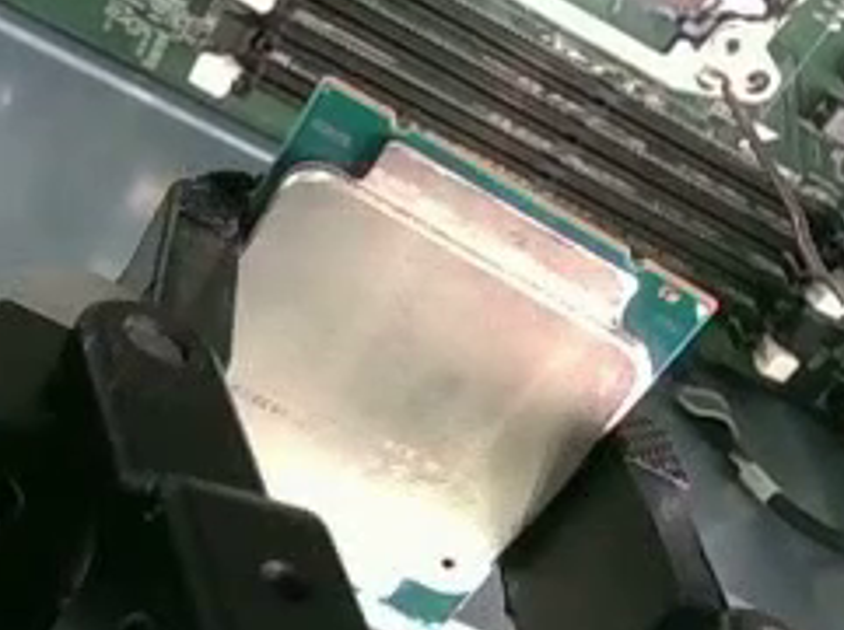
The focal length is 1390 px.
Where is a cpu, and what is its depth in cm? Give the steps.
Pixel: (432, 351)
Edges: (237, 269), (575, 468)
Size in the image = √((575 - 237)² + (468 - 269)²) = 392 px
Actual size ≈ 4.3 cm
Distance from the camera = focal length × actual size / size in the image = 1390 × 4.3 / 392 = 15.2 cm
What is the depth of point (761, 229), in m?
0.320
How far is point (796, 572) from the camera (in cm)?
29.3
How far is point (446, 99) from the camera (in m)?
0.306
